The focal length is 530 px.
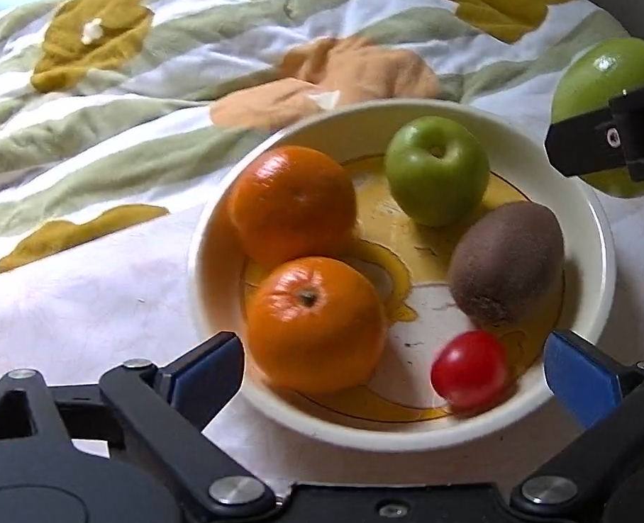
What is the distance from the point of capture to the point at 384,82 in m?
0.63

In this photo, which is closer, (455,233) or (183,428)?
(183,428)

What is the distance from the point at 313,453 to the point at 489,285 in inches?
4.20

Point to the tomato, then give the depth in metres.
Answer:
(469, 370), 0.203 metres

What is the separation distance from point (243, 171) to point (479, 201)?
0.12m

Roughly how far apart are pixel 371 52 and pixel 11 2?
1137 mm

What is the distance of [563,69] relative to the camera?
22.62 inches

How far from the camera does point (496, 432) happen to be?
0.21 m

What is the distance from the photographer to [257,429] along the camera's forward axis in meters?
0.23

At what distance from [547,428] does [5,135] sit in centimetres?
81.2

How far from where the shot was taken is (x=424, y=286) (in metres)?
0.26

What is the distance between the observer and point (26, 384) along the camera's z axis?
94mm

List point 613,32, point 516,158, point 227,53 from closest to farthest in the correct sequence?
point 516,158 < point 613,32 < point 227,53

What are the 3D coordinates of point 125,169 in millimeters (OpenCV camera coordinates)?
(-246, -108, 617)

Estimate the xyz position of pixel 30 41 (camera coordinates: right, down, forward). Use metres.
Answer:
(-0.579, -0.403, 0.847)

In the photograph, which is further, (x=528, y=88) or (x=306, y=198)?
(x=528, y=88)

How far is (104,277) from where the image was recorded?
303 millimetres

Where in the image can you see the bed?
(203, 67)

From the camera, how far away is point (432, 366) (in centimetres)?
21.3
